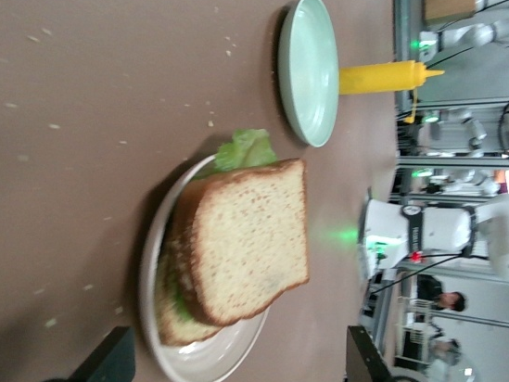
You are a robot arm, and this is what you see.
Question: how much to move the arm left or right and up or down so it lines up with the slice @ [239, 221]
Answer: Aiming the tool tip at the slice @ [239, 221] without moving forward requires 0.8 centimeters to the left and 3.6 centimeters up.

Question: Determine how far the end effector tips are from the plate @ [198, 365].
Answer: Straight-line range from the fingertips to the plate @ [198, 365]: 16.9 centimeters.

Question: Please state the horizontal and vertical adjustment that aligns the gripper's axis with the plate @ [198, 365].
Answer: The alignment correction needed for the plate @ [198, 365] in the gripper's frame is 4.6 centimeters to the left and 9.3 centimeters down.

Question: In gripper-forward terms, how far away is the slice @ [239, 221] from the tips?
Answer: Looking down the gripper's axis, the fingertips are behind the slice @ [239, 221] by 10.5 centimeters.

